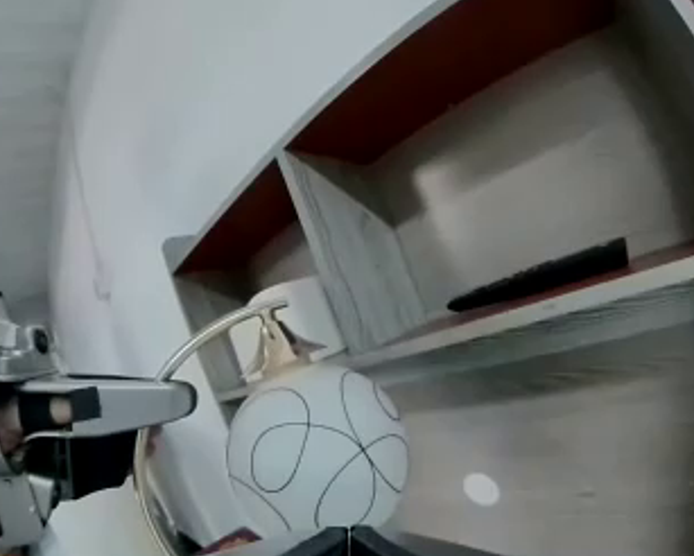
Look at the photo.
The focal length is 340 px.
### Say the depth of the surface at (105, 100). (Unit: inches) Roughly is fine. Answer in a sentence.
It's about 43 inches away.

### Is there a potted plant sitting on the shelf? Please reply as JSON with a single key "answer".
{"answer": "no"}

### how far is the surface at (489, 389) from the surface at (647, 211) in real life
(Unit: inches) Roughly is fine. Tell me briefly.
approx 10 inches

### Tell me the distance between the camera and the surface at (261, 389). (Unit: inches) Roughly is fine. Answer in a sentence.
It's about 8 inches away.

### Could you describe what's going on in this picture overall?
The view is tilted, showing a wall-mounted wooden shelf unit with a long dark object lying in one compartment. In front of it is a round white lamp shade with thin dark curly lines, hanging from a curved metal arm. Part of a robot arm is visible at the left, and the dark tips of a gripper show at the bottom edge.

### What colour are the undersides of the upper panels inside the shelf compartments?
Dark reddish brown

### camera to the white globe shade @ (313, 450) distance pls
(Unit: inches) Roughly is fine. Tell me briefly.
Approximately 7 inches.

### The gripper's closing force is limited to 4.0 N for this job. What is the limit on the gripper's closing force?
4.0 N

